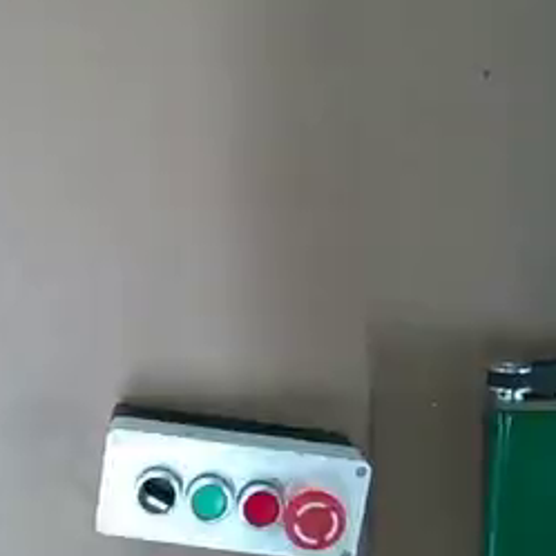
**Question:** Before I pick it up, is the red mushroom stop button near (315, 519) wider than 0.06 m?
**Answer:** Nope

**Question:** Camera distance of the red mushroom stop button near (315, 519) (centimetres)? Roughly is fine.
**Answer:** 54 cm

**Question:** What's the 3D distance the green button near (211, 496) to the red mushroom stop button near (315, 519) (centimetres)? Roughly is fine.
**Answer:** 7 cm

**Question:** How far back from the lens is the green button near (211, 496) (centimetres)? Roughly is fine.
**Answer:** 55 cm

